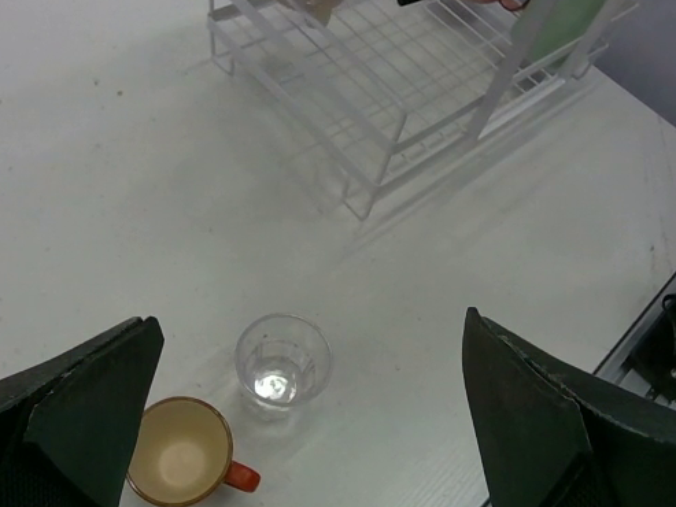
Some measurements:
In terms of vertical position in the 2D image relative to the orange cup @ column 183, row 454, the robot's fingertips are further up.
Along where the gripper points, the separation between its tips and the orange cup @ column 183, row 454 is 5.1 centimetres.
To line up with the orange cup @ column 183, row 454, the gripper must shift left.
